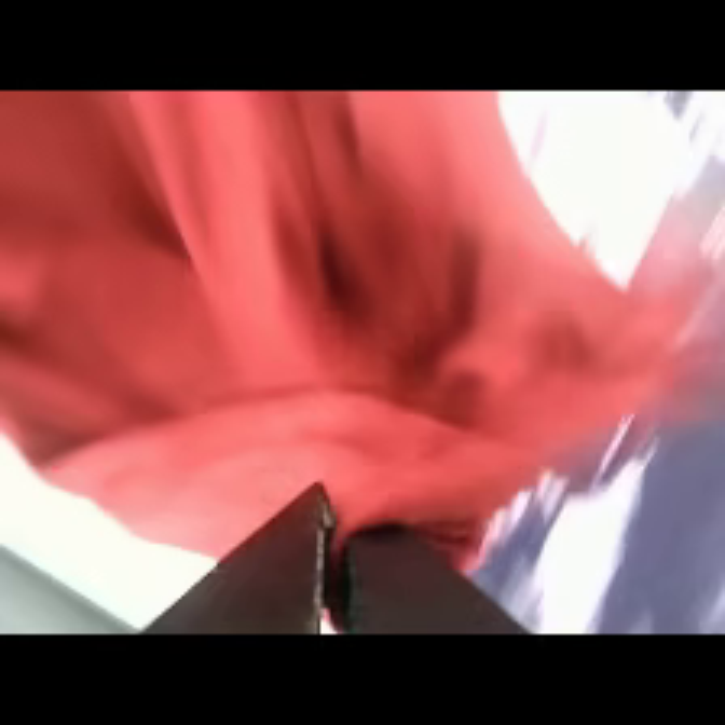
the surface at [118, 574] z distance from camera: 44.5 centimetres
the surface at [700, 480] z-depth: 25.7 centimetres
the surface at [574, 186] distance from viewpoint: 24.7 centimetres
